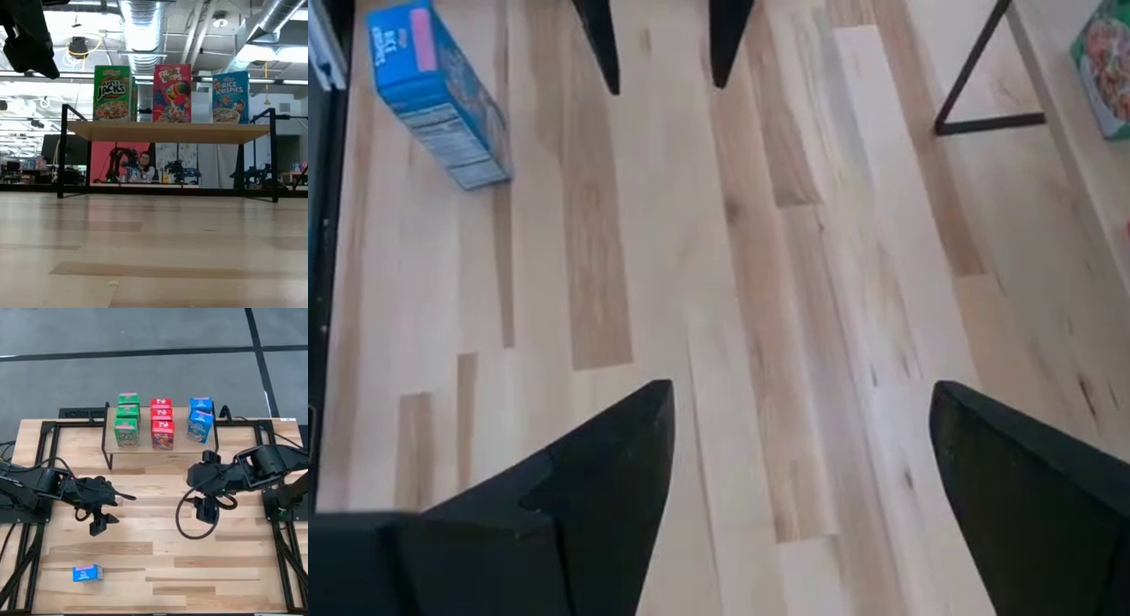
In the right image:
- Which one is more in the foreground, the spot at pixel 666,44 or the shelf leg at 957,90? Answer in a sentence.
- The shelf leg at 957,90 is nearer.
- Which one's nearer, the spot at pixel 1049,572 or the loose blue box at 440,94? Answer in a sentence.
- The nearer one is the spot at pixel 1049,572.
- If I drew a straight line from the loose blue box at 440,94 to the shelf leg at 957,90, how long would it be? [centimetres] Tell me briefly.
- Roughly 38.9 cm.
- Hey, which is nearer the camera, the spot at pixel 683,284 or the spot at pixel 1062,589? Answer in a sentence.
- The spot at pixel 1062,589 is the nearer one.
